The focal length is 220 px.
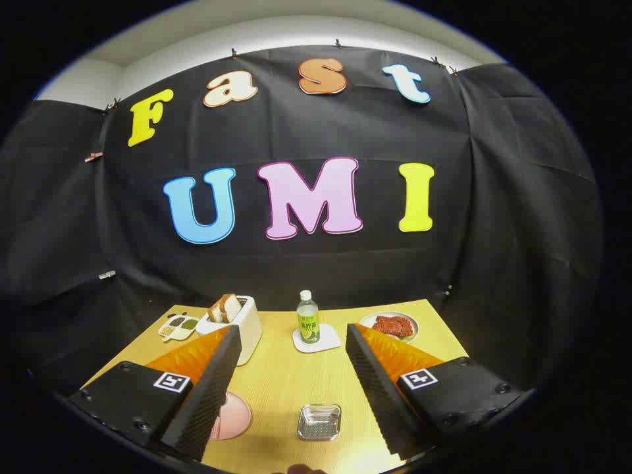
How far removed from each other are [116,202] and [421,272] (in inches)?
62.16

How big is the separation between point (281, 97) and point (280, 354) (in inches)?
41.64

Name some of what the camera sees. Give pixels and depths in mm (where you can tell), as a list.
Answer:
- drink bottle (307, 318): 551 mm
- pink plate (233, 415)
- toaster (249, 330): 564 mm

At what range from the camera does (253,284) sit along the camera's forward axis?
879 mm

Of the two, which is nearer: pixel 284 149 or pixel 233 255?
pixel 284 149

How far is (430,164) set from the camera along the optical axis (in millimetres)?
759

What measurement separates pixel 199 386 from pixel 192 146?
96.1 cm

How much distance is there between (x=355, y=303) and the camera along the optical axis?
2.979 feet

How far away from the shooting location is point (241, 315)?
548 mm

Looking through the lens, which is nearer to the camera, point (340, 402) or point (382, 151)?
point (340, 402)

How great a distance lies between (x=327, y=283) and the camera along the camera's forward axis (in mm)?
881

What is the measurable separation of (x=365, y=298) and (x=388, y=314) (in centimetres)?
21.0

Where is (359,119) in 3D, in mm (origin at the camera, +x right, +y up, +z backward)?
(178, 524, -713)

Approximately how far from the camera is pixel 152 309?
0.896m

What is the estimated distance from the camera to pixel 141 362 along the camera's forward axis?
1.342ft

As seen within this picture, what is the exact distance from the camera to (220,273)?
86.6 centimetres

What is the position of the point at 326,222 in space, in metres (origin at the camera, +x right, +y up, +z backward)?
(0.042, 0.065, -0.819)

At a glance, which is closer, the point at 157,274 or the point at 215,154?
the point at 215,154
